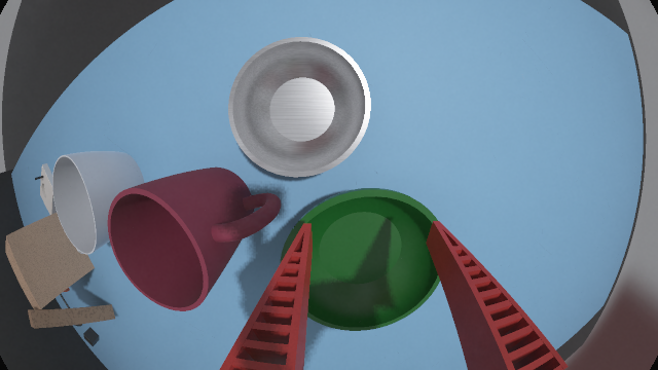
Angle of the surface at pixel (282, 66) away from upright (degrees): 46
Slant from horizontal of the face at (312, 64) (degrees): 41
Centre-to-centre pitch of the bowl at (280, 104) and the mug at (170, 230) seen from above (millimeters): 110
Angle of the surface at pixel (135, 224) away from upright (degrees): 1
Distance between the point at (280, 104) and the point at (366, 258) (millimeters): 151
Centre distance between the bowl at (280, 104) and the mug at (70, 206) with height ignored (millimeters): 218
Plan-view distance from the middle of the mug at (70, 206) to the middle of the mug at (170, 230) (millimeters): 132
